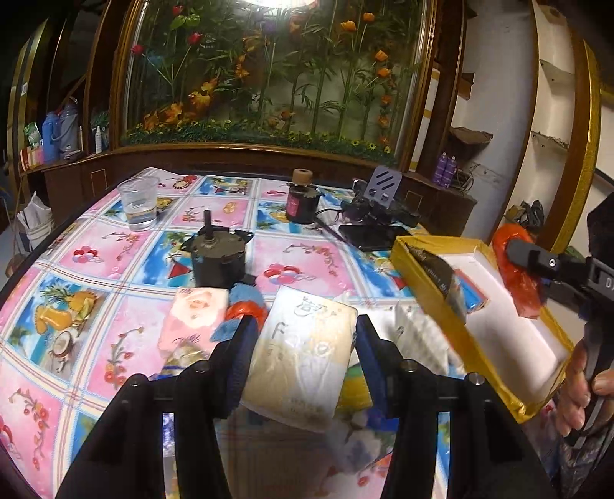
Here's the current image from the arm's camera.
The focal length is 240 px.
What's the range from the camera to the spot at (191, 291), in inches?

8.2 in

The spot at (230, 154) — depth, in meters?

1.133 m

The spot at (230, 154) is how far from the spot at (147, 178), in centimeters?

93.1 cm

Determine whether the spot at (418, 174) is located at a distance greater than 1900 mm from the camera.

No

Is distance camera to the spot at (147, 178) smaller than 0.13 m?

No

